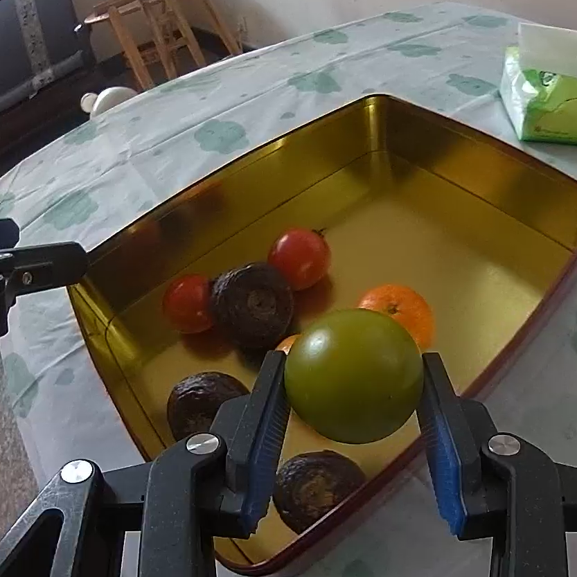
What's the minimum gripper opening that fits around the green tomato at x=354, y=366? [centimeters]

approximately 3.4 centimeters

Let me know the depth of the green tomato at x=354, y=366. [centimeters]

approximately 9.6 centimeters

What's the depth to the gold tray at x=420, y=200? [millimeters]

approximately 275 millimeters

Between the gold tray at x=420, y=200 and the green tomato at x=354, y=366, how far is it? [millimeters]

approximately 193 millimeters

